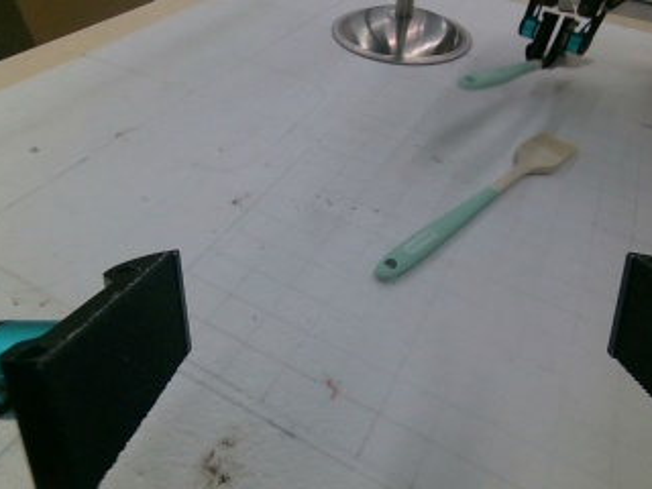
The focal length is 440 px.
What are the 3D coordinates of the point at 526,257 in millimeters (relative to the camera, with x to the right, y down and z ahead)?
(118, 8, 253)

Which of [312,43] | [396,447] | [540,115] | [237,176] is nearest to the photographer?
[396,447]

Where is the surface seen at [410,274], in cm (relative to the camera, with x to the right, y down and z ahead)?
(4.7, 1.6, 24.4)

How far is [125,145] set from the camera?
1.060 feet

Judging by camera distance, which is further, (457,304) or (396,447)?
(457,304)

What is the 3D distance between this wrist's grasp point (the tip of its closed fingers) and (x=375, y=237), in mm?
152

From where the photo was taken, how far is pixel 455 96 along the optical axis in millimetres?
381

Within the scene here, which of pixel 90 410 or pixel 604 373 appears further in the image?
pixel 604 373

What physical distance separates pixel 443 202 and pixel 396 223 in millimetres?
38

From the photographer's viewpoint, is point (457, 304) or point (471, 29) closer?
point (457, 304)

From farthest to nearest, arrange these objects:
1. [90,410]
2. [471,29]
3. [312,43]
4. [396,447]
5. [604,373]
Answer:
1. [471,29]
2. [312,43]
3. [604,373]
4. [396,447]
5. [90,410]

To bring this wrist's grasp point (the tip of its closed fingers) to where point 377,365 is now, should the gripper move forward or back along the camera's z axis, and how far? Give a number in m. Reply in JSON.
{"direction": "forward", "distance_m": 0.094}

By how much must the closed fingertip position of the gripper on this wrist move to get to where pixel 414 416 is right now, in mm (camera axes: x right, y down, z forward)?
(22, 67, 77)

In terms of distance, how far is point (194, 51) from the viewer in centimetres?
42.9

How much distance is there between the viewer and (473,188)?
11.66 inches

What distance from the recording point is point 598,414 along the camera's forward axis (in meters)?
0.189

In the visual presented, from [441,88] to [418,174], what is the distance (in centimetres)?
13.0

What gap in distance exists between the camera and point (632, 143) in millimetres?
337

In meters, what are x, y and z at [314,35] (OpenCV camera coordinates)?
(-0.011, -0.219, 0.463)

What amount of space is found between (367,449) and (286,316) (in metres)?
0.075

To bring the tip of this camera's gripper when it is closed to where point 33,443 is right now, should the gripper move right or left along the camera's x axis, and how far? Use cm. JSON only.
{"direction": "left", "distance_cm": 5.5}

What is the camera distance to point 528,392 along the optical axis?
0.645 ft

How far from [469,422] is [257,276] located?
0.128m

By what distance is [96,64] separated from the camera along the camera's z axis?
40.9 cm

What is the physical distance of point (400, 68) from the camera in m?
0.415

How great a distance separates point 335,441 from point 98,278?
0.151 meters
